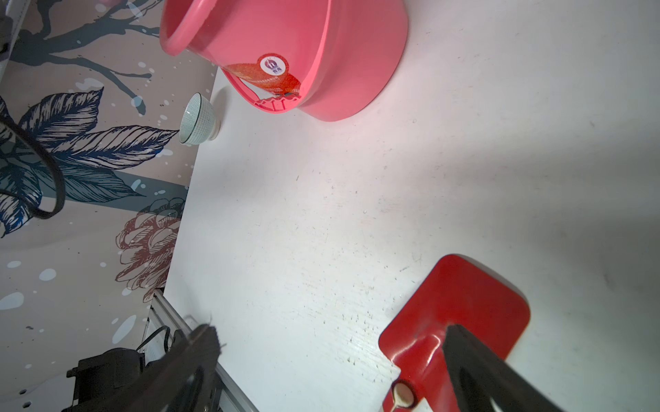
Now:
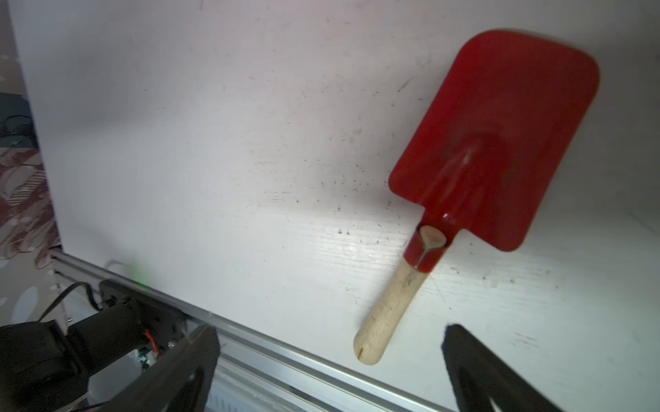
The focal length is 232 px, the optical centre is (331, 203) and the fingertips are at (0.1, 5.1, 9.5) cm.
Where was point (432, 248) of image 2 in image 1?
[399, 405]
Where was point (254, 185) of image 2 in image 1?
[298, 298]
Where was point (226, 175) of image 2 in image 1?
[283, 283]
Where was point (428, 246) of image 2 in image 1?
[397, 403]
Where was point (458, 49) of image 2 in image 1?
[437, 260]
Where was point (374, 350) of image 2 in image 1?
out of view
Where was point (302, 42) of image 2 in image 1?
[347, 219]
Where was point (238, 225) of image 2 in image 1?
[280, 324]
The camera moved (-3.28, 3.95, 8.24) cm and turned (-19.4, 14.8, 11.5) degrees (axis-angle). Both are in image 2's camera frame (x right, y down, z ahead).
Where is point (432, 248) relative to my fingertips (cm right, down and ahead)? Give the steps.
Match in image 1: (399, 405)
Lens distortion: small
With the camera's turn undone = (399, 405) rotated by (19.4, -14.8, -11.5) degrees = (354, 282)
Parallax in x = 354 - 432 = -78 px
Pixels from centre = 354 - 331 = 23 px
Depth = (focal length * move right - pixels from centre * move ahead) / parallax = (232 * (-3.28) - 23 * 8.24) / (-78) = (-760.96 - 189.52) / (-78) = -950.48 / (-78) = 12.2 cm
Right of the camera: about 5.3 cm
Down from the camera: about 2.2 cm
Offset = (right, down, depth) - fingertips = (5.3, 2.2, 12.2) - (0.1, 5.1, 9.5) = (5.2, -2.9, 2.7) cm
Is that point where the fingertips would close? no
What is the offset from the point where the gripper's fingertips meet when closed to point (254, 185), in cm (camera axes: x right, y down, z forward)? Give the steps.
Match in image 1: (298, 298)
Lens distortion: small, but non-square pixels can throw off triangulation
Depth: about 20.5 cm
Right of the camera = (x - centre x) * depth / focal length = (254 - 331) * 20.5 / 232 = -6.8 cm
Down from the camera = (y - centre y) * depth / focal length = (185 - 203) * 20.5 / 232 = -1.6 cm
Offset = (right, down, depth) - fingertips = (-6.8, -1.6, 20.5) - (0.1, 5.1, 9.5) = (-6.9, -6.7, 11.0) cm
Is that point where the fingertips would close? no
